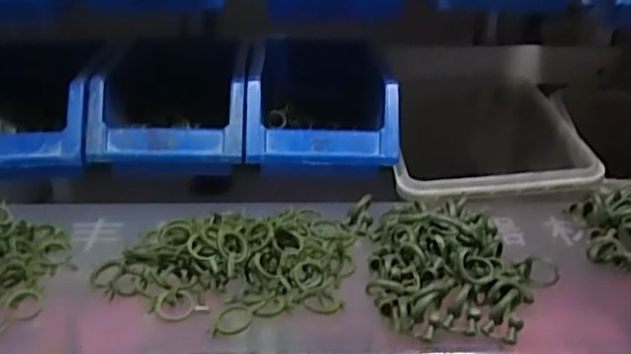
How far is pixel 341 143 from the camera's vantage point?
19.20 inches

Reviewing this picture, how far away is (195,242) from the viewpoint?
15.10 inches

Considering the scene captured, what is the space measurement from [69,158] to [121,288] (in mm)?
146

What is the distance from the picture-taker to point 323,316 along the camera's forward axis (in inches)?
14.24

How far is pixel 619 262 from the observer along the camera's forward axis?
402mm

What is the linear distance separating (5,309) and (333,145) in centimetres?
25.5

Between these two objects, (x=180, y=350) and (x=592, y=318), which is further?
(x=592, y=318)

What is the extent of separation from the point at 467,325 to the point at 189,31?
16.41 inches

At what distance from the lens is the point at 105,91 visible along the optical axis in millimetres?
486

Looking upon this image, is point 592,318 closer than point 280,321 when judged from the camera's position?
No

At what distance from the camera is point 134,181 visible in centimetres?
69.8

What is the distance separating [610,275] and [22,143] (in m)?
0.441

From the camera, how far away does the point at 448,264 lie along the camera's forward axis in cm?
37.2

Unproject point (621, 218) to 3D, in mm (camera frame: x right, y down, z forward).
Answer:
(212, 28, 426)

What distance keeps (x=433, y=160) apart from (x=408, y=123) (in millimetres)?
50

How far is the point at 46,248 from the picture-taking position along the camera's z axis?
0.406m

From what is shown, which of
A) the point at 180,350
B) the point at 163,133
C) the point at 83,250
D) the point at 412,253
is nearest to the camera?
the point at 180,350

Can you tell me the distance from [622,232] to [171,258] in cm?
30.9

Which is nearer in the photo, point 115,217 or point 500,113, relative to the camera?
point 115,217

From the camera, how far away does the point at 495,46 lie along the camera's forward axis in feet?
2.072

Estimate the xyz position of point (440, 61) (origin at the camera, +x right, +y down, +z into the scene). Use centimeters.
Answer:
(13.4, -12.3, 65.7)

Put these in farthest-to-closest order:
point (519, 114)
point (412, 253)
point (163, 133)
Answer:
point (519, 114) > point (163, 133) > point (412, 253)

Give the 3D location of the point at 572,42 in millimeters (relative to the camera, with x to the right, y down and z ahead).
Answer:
(283, -149, 677)
